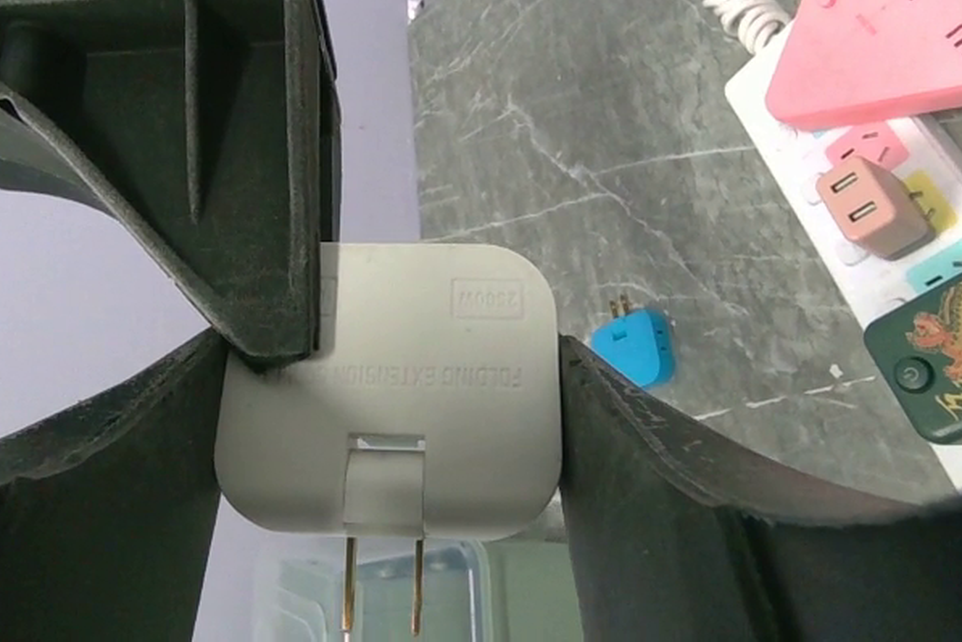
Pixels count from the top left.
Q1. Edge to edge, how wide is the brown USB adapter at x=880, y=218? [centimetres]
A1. 3.7

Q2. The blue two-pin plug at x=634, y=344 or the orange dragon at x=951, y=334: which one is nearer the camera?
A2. orange dragon

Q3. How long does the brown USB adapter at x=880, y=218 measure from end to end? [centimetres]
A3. 5.2

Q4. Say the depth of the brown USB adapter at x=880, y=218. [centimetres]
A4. 31.9

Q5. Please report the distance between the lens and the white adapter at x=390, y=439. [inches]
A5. 5.1

